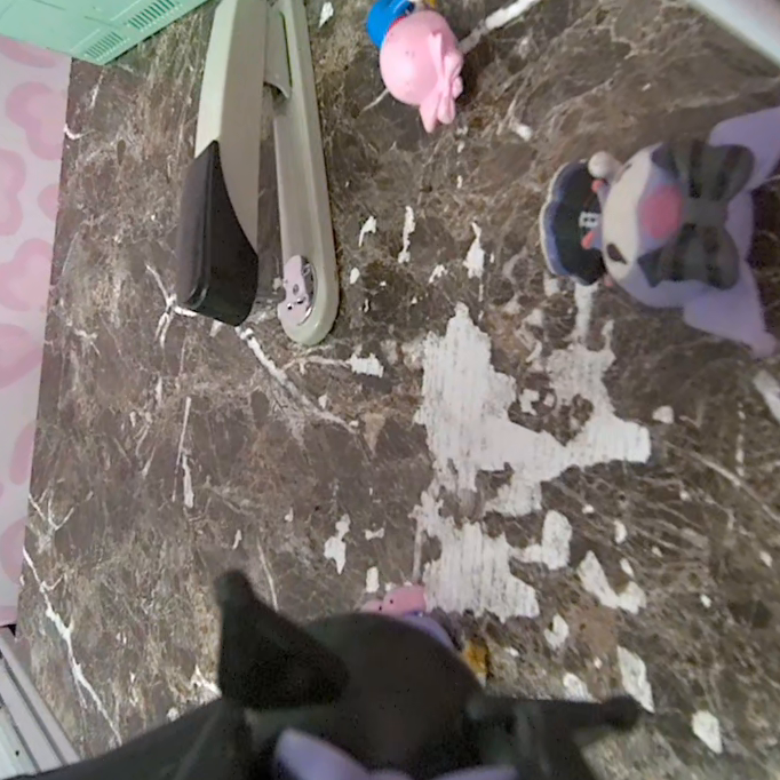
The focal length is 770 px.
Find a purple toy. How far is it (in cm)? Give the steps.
Location: (650, 222)
Endpoints: (550, 191), (753, 222)
Span in pixels = √((753 − 550)² + (222 − 191)²) = 205 px
Real span ≈ 5.0 cm
Distance = focal length × real span / span in pixels = 770 × 5.0 / 205 = 18.8 cm
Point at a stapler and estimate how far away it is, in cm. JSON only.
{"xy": [261, 32], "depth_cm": 34.0}
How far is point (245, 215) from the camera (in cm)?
30.6
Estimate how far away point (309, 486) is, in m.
0.327
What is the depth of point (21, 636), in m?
0.615
